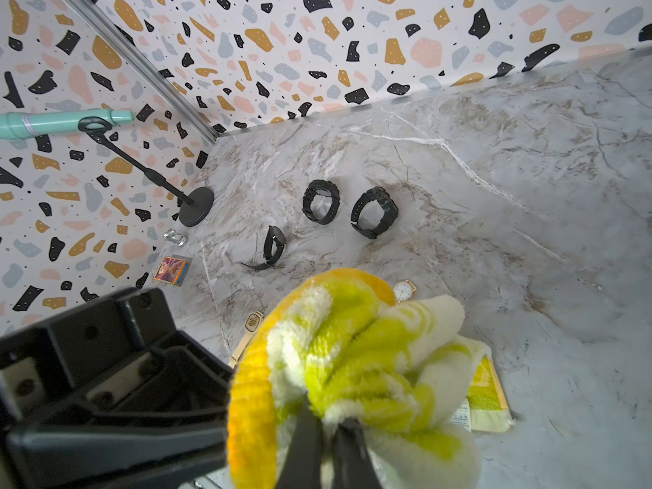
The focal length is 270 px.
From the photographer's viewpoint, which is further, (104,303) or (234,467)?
(104,303)

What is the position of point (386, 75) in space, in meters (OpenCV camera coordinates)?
(0.132, -0.340, 0.588)

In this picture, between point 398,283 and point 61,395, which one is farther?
point 398,283

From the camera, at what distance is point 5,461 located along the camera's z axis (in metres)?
0.103

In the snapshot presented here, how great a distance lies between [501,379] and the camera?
317 mm

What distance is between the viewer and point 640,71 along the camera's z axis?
1.276ft

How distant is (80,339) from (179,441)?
6.6 cm

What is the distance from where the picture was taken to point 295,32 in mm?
568

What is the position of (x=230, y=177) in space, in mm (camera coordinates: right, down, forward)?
(-262, -173, 757)

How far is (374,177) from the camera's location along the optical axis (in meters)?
0.528

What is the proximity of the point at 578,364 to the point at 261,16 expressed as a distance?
736 millimetres

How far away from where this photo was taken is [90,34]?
2.141 feet

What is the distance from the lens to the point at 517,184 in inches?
15.77

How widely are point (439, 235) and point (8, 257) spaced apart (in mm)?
851

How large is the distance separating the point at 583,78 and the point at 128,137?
3.232ft

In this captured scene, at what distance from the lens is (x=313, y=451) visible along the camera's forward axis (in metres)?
0.067

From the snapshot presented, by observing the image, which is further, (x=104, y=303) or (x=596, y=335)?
(x=596, y=335)

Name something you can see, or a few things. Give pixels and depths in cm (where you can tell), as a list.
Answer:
- round gold watch (404,291): 39.9 cm
- squarish gold watch (253,324)
